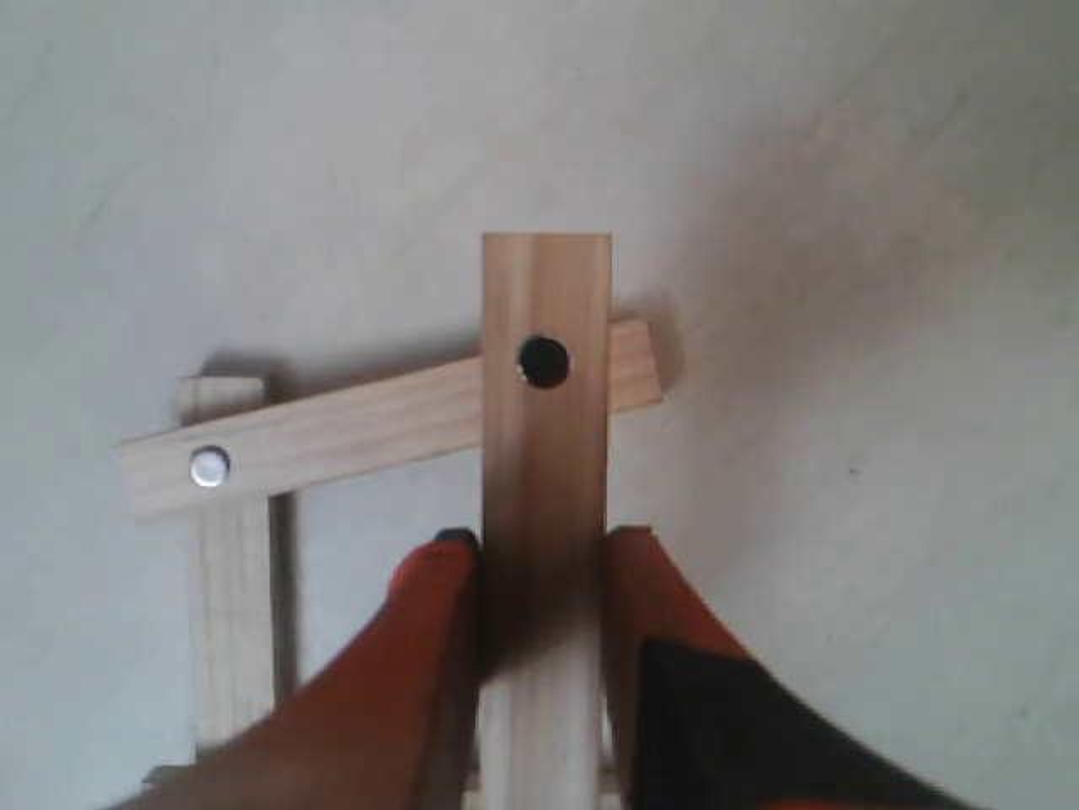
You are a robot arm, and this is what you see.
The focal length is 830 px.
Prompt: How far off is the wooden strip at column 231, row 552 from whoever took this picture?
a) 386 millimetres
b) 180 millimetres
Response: b

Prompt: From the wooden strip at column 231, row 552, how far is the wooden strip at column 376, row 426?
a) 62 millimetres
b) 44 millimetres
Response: b

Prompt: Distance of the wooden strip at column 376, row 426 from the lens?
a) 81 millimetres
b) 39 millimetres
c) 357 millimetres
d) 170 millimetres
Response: d

